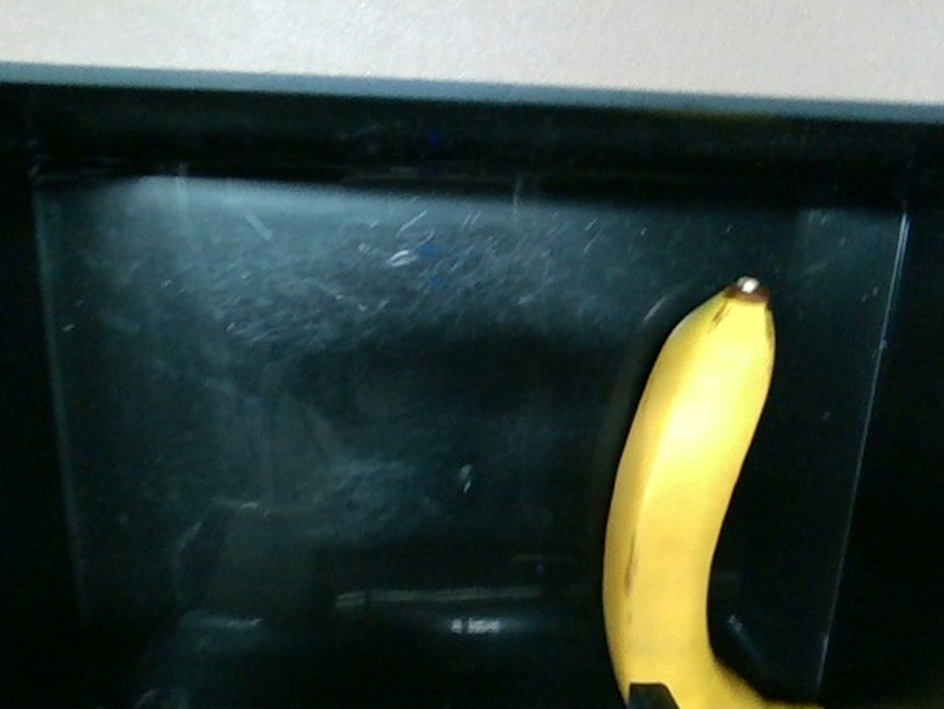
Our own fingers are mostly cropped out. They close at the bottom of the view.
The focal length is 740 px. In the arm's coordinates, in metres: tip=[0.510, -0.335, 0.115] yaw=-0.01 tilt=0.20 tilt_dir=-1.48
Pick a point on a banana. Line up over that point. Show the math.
Banana: at (684, 510)
Spot straight below the gripper: (425, 495)
Offset right in the image ≈ 0.088 m
Offset up in the image ≈ 0.006 m (measured parallel to the ground, though from here the point appears below the landing spot)
Image right, in the arm's axes = (cos(yaw), sin(yaw)) = (cos(-0.01), sin(-0.01)) = (1.000, -0.010)
Image up, in the arm's axes = (-sin(yaw), cos(yaw)) = (0.010, 1.000)
Move = offset right · image right + offset up · image up = 0.088 · (1.000, -0.010) + 0.006 · (0.010, 1.000) = (0.088, 0.005) m
Goal = tip + move = (0.510, -0.335) + (0.088, 0.005) = (0.598, -0.330) m
Length of the move = √(0.088² + 0.005²) = 0.088 m
Lined up to begin with (within 0.02 m)? 0.088 ≥ 0.02, so no
